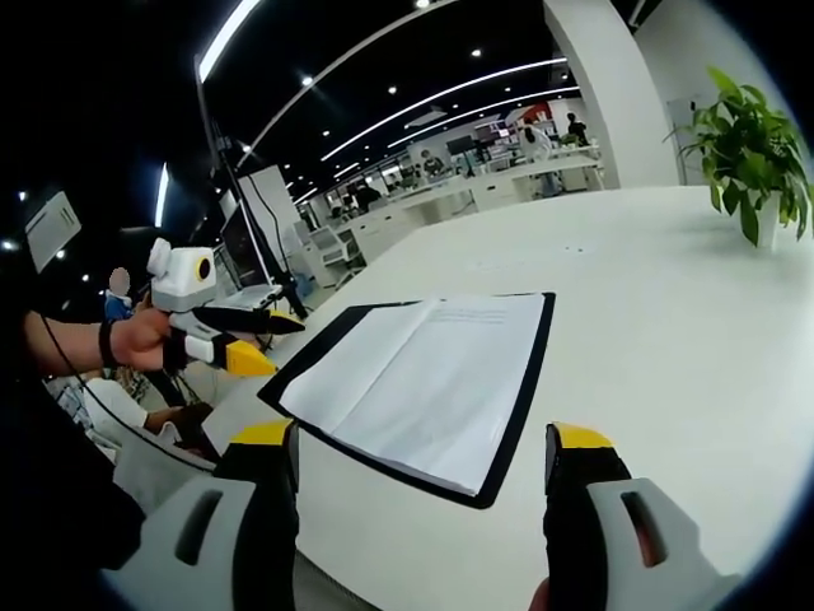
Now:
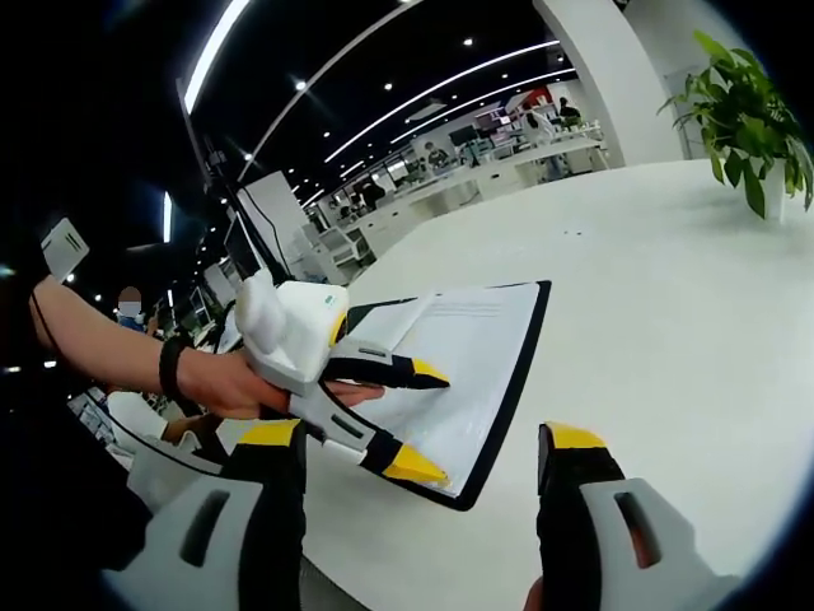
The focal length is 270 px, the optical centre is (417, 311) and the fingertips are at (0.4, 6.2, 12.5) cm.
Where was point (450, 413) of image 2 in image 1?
[462, 413]
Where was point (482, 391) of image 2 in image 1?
[493, 393]
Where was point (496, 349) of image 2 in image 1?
[505, 354]
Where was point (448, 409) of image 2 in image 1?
[459, 409]
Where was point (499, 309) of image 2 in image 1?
[505, 317]
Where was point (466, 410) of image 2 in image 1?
[478, 411]
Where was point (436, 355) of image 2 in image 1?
[445, 358]
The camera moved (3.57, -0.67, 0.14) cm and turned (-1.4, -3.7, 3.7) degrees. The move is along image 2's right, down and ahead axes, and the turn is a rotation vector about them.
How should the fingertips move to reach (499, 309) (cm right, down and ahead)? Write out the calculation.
Match in image 1: (505, 317)
Lens distortion: small
Without the rotation = (505, 317) rotated by (1.4, 3.7, -3.7) degrees = (525, 304)
Shift in x = 525 - 499 = 26 px
Pixels from centre = 525 - 417 = 108 px
Depth = (focal length × move right - pixels from centre × move ahead) / shift = (270 × 3.57 - 108 × 0.14) / 26 = (963.9 - 15.12) / 26 = 948.78 / 26 = 36.5 cm
Right of the camera ≈ 11.4 cm
Down from the camera ≈ -0.2 cm
Offset = (right, down, depth) - fingertips = (11.4, -0.2, 36.5) - (0.4, 6.2, 12.5) = (11.0, -6.4, 24.0) cm
Between the fingers? no
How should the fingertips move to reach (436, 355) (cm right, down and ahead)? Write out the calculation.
Match in image 1: (445, 358)
Lens distortion: small
Without the rotation = (445, 358) rotated by (1.4, 3.7, -3.7) degrees = (465, 349)
Shift in x = 465 - 436 = 29 px
Pixels from centre = 465 - 417 = 48 px
Depth = (focal length × move right - pixels from centre × move ahead) / shift = (270 × 3.57 - 48 × 0.14) / 29 = (963.9 - 6.72) / 29 = 957.18 / 29 = 33.0 cm
Right of the camera = (x - centre x) × depth / focal length = (436 - 417) × 33.0 / 270 = 2.3 cm
Down from the camera = (y - centre y) × depth / focal length = (355 - 311) × 33.0 / 270 = 5.4 cm
Offset = (right, down, depth) - fingertips = (2.3, 5.4, 33.0) - (0.4, 6.2, 12.5) = (1.9, -0.8, 20.5) cm
Between the fingers? no
